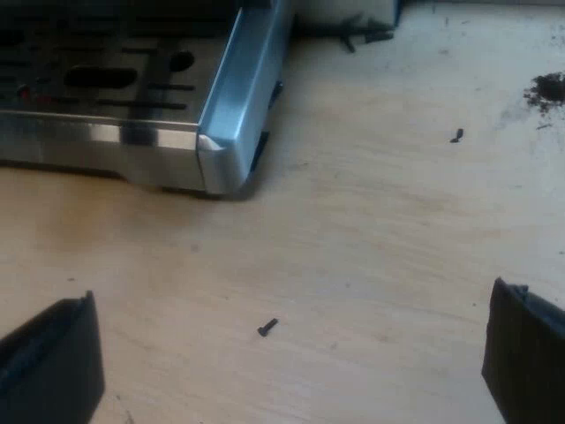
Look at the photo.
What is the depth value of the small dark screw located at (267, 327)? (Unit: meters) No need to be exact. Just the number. 0.33
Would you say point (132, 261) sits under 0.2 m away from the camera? no
